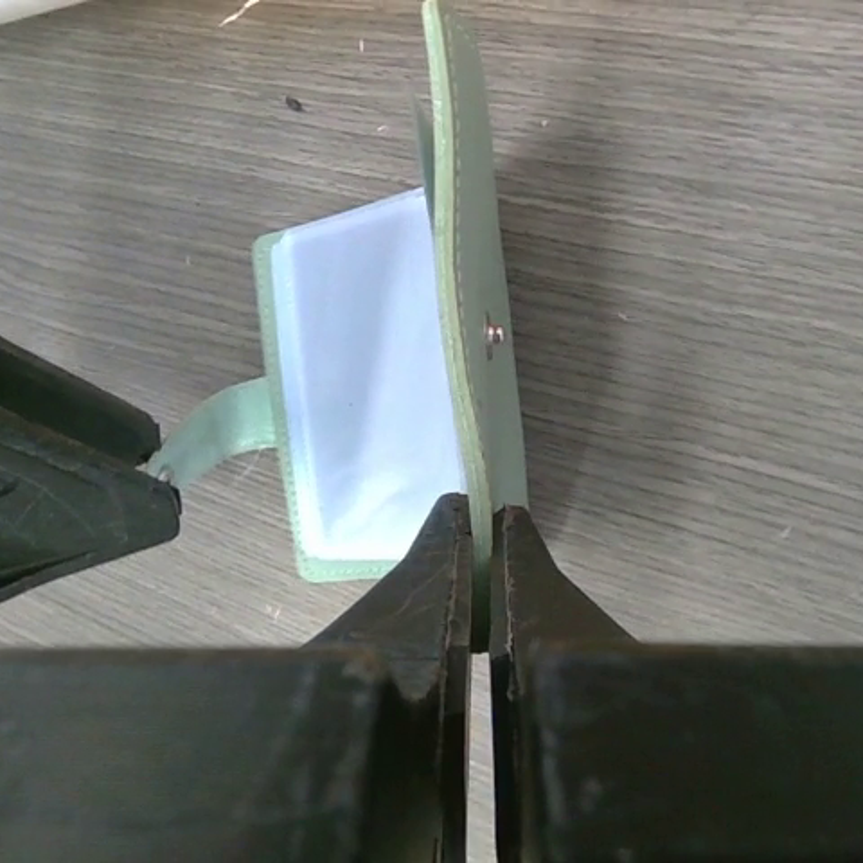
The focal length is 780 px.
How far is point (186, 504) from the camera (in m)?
0.252
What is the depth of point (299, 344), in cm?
22.2
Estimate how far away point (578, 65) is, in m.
0.198
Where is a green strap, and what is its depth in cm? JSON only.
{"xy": [229, 427], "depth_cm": 24.1}
